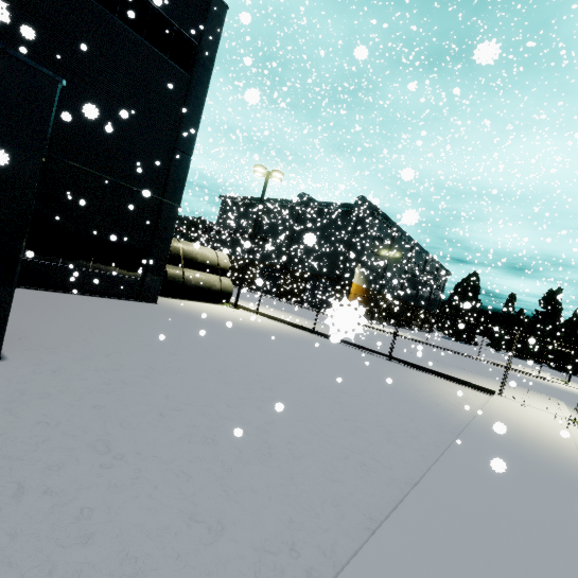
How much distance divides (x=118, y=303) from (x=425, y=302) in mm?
74051

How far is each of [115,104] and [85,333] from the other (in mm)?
10356

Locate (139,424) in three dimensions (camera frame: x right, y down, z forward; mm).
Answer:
(-2235, 2044, 5066)

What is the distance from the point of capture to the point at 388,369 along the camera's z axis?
49.8ft

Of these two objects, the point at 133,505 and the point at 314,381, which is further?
the point at 314,381

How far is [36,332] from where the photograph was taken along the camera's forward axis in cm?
818

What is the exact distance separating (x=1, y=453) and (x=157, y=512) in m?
1.92

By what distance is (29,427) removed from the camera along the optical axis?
170 inches

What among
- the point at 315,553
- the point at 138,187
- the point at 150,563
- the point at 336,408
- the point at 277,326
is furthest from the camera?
the point at 277,326

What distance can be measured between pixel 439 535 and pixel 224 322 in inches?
543

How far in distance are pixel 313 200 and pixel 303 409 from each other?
47.3 m

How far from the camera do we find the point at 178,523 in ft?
10.9

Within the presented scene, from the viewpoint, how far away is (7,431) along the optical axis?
4159 millimetres

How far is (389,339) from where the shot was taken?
32218mm

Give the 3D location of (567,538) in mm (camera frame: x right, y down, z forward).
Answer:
(3856, 3449, 4510)

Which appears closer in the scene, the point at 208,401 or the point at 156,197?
the point at 208,401

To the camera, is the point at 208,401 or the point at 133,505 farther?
the point at 208,401

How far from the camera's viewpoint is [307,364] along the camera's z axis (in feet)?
39.7

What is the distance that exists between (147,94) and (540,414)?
68.7 feet

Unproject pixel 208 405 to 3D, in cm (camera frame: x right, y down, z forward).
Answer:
(-151, 221, 637)

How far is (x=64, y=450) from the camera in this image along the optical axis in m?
4.05

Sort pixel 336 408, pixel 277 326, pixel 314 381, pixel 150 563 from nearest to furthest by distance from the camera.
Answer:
pixel 150 563
pixel 336 408
pixel 314 381
pixel 277 326

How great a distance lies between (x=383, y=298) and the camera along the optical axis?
57251 mm
